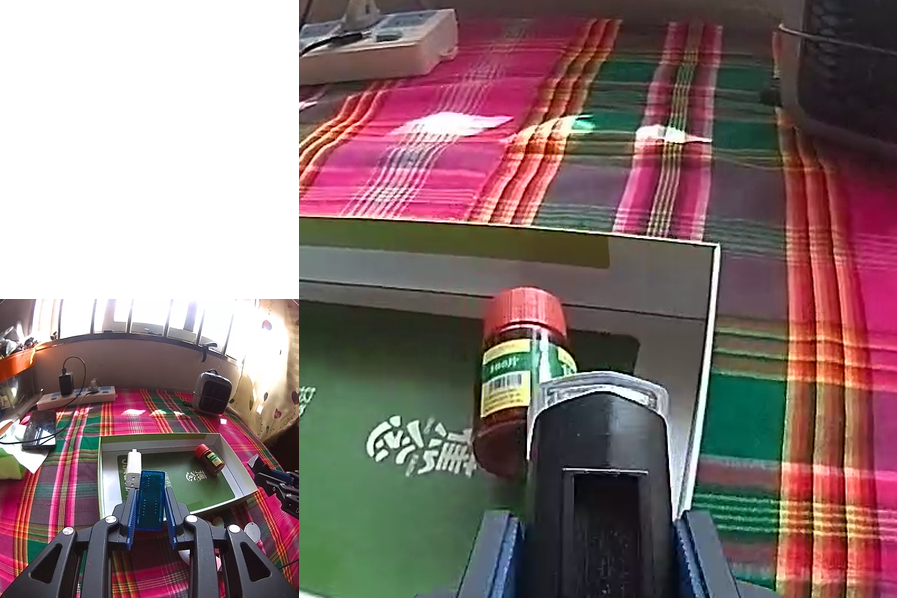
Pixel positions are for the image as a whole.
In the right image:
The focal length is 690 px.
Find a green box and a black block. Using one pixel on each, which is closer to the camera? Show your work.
Green box: pixel (326, 254), depth ≈ 26.7 cm
Black block: pixel (602, 562), depth ≈ 10.6 cm
Depths: 10.6 < 26.7
Closer: black block
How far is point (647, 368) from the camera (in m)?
0.24
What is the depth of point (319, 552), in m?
0.19
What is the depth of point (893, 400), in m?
0.23
